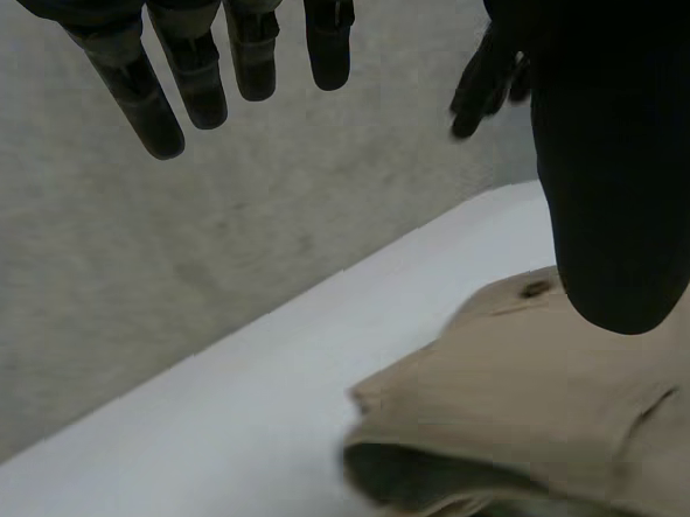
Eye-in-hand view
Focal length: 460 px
1. Please determine whether the spot at (x=343, y=151) is closer to the camera than the spot at (x=535, y=242).
nope
2. The spot at (x=223, y=167) further away than the spot at (x=221, y=468)?
yep
3. Please compute the straight-line distance between the spot at (x=165, y=64) and the spot at (x=223, y=167). I need it in inches.
6.1 in
4. How far away from the viewer does the spot at (x=113, y=237) sit? I need it in inches.
23.4 in
5. For this image, determine the depth of the spot at (x=107, y=167). I need it in inches.
23.3 in
6. Give me the depth of the spot at (x=165, y=64). I need it in inches.
24.6 in
